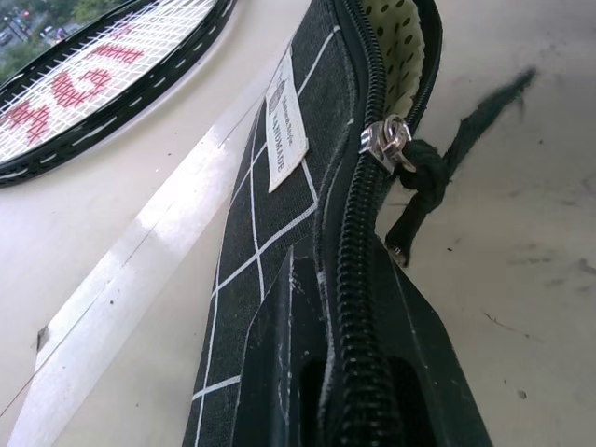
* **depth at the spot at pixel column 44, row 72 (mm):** 427
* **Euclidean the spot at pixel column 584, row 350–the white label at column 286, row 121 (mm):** 125
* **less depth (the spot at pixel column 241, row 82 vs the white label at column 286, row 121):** white label at column 286, row 121
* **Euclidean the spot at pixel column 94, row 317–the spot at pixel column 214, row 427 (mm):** 108
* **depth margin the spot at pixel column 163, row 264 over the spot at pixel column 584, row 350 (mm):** 91
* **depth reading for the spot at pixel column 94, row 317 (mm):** 192
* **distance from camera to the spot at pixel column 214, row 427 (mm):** 122
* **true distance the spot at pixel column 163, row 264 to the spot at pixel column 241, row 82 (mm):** 175
